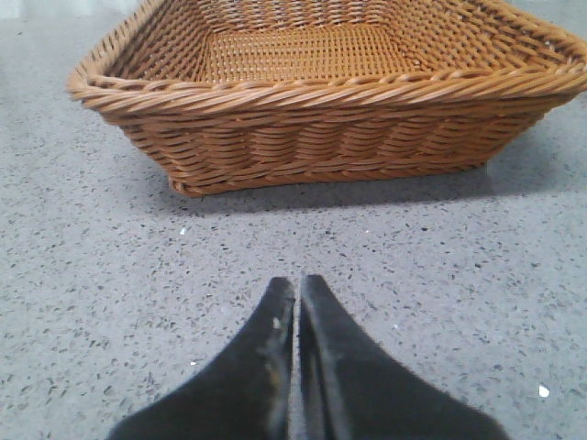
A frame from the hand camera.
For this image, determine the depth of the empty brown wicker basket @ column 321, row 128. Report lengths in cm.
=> 20.2 cm
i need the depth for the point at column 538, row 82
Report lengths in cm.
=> 18.4 cm
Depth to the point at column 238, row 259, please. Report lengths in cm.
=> 20.0 cm
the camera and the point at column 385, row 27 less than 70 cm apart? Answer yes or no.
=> yes
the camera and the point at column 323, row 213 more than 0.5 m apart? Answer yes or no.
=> no
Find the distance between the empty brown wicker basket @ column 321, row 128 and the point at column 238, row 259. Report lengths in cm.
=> 6.9 cm
